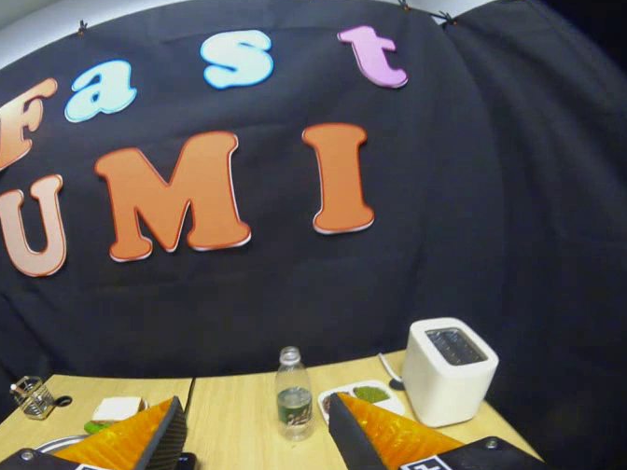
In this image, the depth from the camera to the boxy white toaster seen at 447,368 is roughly 15.5 inches.
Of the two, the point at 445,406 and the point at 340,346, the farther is the point at 340,346.
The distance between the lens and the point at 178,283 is 25.6 inches.
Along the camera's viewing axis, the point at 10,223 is 20.4 inches out.
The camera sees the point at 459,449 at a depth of 2.7 inches.
